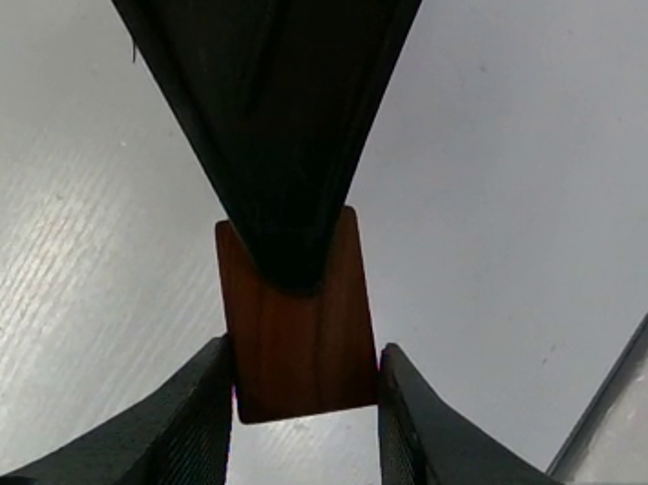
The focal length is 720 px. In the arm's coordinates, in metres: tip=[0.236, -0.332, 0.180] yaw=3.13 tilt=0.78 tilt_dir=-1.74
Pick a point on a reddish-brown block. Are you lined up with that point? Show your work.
Reddish-brown block: at (305, 349)
Spot straight below the gripper: (304, 351)
Error right in the image ≈ 0.000 m
Error up in the image ≈ 0.001 m
Image right, in the arm's axes = (cos(yaw), sin(yaw)) = (cos(3.13), sin(3.13)) = (-1.000, 0.012)
Image up, in the arm's axes = (-sin(yaw), cos(yaw)) = (-0.012, -1.000)
Move = error right × image right + error up × image up = 0.000 × (-1.000, 0.012) + 0.001 × (-0.012, -1.000) = (0.000, -0.001) m
New position = tip + move = (0.236, -0.332) + (0.000, -0.001) = (0.236, -0.333) m
Length of the move = √(0.000² + (-0.001)²) = 0.001 m
Lined up (within 0.02 m)? 0.001 < 0.02, so yes
